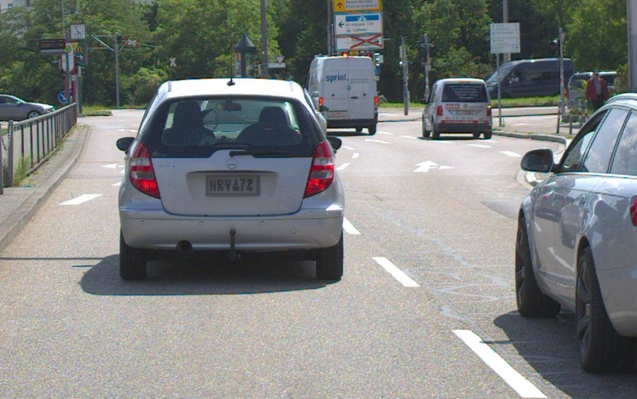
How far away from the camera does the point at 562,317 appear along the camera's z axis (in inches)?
530

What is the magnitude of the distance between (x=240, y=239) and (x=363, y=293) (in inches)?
40.3

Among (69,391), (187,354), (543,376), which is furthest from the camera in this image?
(187,354)

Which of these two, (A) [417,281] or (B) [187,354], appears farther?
(A) [417,281]

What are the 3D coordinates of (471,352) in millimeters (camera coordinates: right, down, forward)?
(876, 865, 12326)

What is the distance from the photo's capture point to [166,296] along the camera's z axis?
1565cm

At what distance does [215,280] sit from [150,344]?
422 centimetres

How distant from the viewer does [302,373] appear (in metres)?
11.3

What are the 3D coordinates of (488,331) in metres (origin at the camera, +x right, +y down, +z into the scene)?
(1.06, 0.81, 13.43)

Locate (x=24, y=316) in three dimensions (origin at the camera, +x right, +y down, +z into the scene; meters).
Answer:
(-1.94, 0.76, 14.14)

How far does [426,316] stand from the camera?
14.2 metres

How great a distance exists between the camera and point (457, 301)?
15.7 meters

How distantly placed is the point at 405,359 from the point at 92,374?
1.85 meters

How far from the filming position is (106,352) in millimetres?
12172

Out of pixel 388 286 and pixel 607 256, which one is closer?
pixel 607 256

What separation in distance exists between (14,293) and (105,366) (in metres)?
4.01

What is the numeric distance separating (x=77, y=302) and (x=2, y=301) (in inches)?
22.0

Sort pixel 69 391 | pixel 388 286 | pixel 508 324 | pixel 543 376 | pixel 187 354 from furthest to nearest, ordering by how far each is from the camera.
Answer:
1. pixel 388 286
2. pixel 508 324
3. pixel 187 354
4. pixel 543 376
5. pixel 69 391

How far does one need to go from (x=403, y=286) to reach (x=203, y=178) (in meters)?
1.76

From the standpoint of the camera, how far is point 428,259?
1896 centimetres

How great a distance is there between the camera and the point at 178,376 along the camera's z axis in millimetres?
11205

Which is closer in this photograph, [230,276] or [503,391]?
[503,391]

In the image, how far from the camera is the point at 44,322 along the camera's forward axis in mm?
13579
